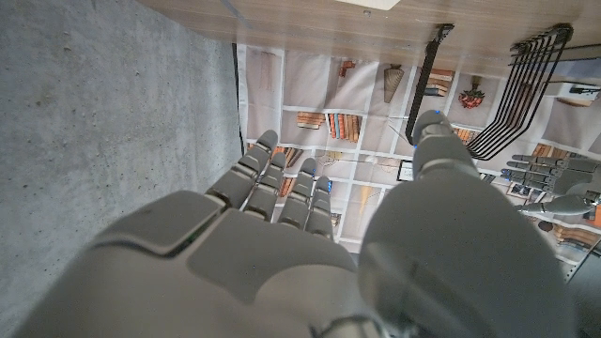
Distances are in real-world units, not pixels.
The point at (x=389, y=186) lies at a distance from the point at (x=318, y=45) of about 64.5 cm.
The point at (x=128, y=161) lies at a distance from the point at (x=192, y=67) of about 37.9 cm.
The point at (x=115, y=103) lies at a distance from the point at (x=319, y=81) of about 66.2 cm.
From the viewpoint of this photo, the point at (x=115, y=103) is 43.7 cm away.
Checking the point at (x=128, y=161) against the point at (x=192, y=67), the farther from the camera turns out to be the point at (x=192, y=67).
